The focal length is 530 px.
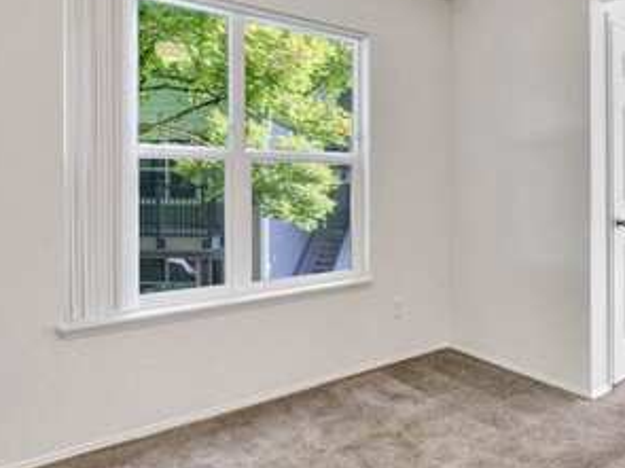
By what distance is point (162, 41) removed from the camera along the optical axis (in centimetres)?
287

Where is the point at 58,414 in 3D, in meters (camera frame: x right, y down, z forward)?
(-1.03, 0.77, 2.68)

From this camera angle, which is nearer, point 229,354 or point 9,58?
point 9,58

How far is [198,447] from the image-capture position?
105 inches

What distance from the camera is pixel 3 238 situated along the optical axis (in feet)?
8.32

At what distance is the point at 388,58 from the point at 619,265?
1.97 metres

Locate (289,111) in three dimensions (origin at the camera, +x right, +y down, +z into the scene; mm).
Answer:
(-96, -742, 3233)

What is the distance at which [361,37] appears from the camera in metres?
3.29

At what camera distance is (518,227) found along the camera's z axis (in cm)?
317

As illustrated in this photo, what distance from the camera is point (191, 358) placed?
2938 mm

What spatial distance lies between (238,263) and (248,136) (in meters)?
0.70

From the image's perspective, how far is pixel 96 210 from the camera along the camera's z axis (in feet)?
8.77

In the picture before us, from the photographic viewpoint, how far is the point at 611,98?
105 inches

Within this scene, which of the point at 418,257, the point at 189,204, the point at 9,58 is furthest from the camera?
the point at 418,257

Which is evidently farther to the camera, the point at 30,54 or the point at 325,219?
the point at 325,219

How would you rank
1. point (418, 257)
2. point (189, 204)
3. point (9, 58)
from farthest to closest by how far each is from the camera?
point (418, 257) > point (189, 204) > point (9, 58)

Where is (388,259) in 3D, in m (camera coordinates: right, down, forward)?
(0.54, 0.16, 3.50)

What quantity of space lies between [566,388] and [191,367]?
205 centimetres

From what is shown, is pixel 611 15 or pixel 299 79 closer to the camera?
pixel 611 15

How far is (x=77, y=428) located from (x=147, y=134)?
1.38 m

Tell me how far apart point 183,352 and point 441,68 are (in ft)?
7.96

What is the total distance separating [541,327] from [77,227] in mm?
2497

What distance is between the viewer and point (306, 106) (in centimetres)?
328
